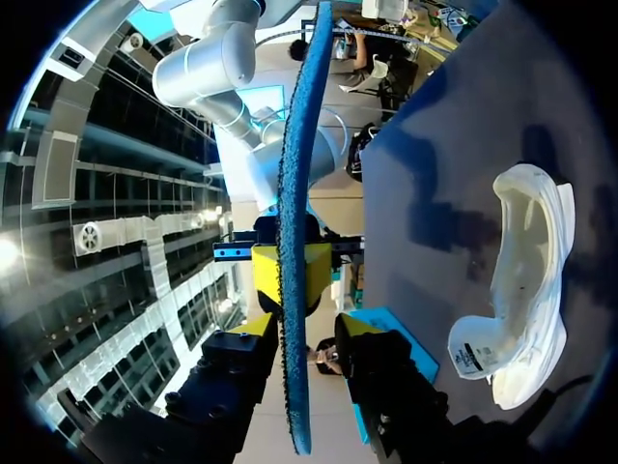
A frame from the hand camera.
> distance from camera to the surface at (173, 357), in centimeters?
It's 373.5 cm away.
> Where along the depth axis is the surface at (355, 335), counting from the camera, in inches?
Around 3.3 in.
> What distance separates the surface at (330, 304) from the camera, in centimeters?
263.3 cm or so.
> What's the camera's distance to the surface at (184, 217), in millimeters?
Estimated at 4778 mm.
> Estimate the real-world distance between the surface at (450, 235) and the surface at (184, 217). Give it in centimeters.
About 572.0 cm, straight-line.
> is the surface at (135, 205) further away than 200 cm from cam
yes
